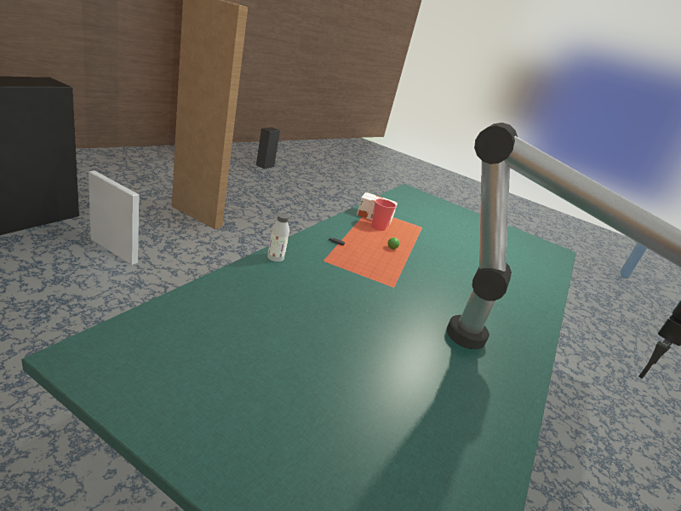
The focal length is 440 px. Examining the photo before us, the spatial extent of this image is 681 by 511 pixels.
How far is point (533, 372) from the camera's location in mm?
1069

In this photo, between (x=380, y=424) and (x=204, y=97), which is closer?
(x=380, y=424)

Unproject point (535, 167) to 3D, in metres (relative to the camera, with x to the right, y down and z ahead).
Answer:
(0.400, -0.180, 0.902)

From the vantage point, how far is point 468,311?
1081 mm

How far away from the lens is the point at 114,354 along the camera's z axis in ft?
2.681

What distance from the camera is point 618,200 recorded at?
867 mm

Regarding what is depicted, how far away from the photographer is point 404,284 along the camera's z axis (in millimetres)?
1298

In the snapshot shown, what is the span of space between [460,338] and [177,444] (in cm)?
68.5

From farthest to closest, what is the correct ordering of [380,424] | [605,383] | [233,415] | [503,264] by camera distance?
[605,383]
[503,264]
[380,424]
[233,415]

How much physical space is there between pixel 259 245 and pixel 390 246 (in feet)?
5.086

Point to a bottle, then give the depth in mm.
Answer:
(278, 238), 1210 mm

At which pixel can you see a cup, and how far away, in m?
(382, 214), 1.564 m

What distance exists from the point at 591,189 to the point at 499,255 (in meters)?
0.228

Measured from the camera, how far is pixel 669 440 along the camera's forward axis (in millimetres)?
2123

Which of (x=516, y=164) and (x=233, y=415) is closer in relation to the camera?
(x=233, y=415)

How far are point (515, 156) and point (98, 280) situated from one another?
2036 mm

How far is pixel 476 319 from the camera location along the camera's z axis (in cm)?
107.4

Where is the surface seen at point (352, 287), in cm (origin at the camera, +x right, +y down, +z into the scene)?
(3.4, 8.8, 121.9)

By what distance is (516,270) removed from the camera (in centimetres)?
157.7
